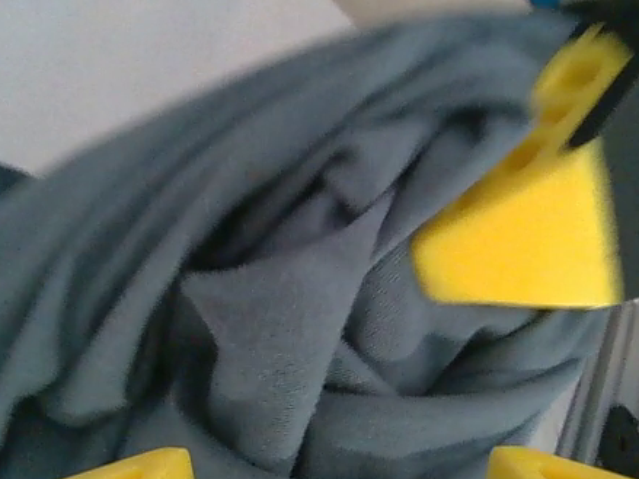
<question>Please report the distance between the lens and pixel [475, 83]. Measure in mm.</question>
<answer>In camera coordinates, pixel [475, 83] has a depth of 116 millimeters.</answer>
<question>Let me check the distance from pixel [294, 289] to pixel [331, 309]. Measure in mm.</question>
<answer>Going straight from pixel [294, 289] to pixel [331, 309] covers 8 millimeters.</answer>
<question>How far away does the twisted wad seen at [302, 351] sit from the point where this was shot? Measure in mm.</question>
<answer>The depth of the twisted wad seen at [302, 351] is 113 millimeters.</answer>
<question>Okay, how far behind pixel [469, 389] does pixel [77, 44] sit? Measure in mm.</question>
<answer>Pixel [77, 44] sits deeper in the scene than pixel [469, 389], by 276 millimeters.</answer>
